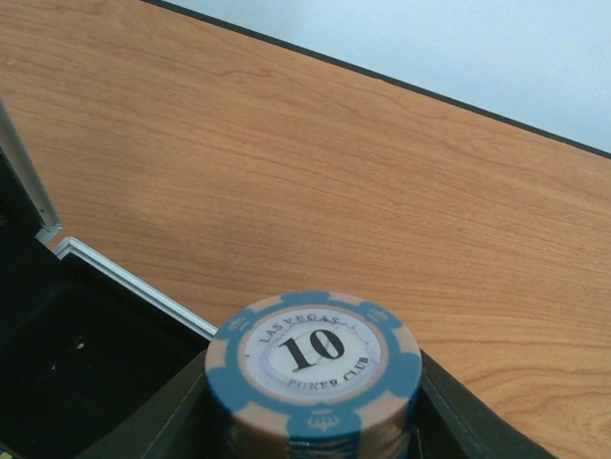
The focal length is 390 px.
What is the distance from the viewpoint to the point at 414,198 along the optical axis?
0.223 m

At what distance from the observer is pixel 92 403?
0.133m

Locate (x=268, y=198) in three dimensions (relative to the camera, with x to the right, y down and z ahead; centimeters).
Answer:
(-1.9, -1.6, 19.7)

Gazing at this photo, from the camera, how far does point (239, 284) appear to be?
0.172m

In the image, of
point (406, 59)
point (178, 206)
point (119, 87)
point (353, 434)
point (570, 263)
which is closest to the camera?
point (353, 434)

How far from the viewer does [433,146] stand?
0.248 meters

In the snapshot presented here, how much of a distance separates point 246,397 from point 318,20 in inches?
10.37

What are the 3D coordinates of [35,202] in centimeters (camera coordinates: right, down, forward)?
(-7.4, -0.7, 10.7)

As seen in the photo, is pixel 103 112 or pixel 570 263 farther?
pixel 570 263

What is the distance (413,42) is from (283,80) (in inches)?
3.98

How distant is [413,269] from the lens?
200 mm

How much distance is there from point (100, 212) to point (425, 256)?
158 mm

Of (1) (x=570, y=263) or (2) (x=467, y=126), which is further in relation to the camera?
(2) (x=467, y=126)

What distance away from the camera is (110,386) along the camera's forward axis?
0.449 feet

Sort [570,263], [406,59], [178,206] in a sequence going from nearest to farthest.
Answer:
[178,206] → [570,263] → [406,59]

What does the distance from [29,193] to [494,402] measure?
7.74 inches

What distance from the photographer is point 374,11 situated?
0.838 ft

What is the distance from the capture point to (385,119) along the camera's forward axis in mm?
248

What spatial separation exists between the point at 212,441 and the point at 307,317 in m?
0.032

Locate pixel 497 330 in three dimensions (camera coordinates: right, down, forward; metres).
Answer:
(0.097, 0.051, 0.196)

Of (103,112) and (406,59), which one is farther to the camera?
(406,59)

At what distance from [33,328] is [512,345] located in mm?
202

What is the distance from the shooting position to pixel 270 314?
3.40 inches
